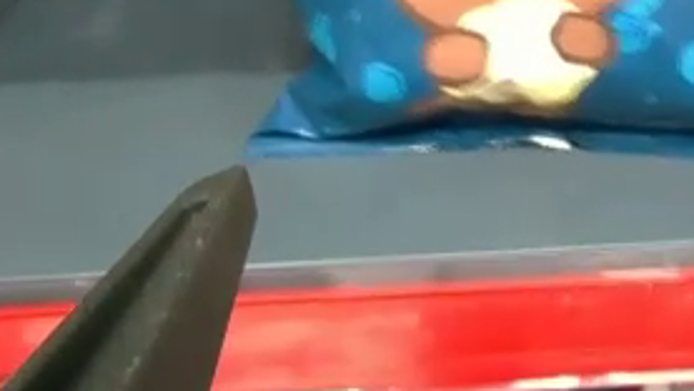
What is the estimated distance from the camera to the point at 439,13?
0.269 metres

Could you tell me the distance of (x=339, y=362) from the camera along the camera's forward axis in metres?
0.274

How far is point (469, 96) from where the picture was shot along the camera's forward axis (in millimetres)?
279

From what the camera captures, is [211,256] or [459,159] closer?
[211,256]

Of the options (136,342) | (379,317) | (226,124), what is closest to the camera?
(136,342)

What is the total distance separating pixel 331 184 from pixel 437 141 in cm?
4.2

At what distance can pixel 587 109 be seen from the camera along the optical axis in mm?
278

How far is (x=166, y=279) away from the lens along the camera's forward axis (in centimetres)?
10.4

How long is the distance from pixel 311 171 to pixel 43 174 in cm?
10.1

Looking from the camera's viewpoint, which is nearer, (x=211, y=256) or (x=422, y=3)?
(x=211, y=256)

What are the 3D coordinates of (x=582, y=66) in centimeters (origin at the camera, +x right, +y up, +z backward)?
(7.8, 4.3, -26.5)

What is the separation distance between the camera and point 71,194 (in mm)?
324

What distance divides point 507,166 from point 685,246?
0.238 feet

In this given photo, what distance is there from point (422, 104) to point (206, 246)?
7.27 inches

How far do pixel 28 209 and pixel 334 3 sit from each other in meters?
0.132

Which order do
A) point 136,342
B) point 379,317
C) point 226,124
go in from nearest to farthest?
point 136,342 < point 379,317 < point 226,124

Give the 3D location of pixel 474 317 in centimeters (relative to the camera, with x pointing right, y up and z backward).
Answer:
(4.1, -3.9, -26.3)

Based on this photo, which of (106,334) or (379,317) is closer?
(106,334)

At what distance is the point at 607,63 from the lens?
26.3 cm

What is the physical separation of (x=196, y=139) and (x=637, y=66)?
172 mm

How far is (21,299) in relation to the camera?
0.292m

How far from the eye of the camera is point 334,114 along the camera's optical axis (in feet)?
0.995

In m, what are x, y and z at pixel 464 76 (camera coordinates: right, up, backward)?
(0.040, 0.040, -0.274)
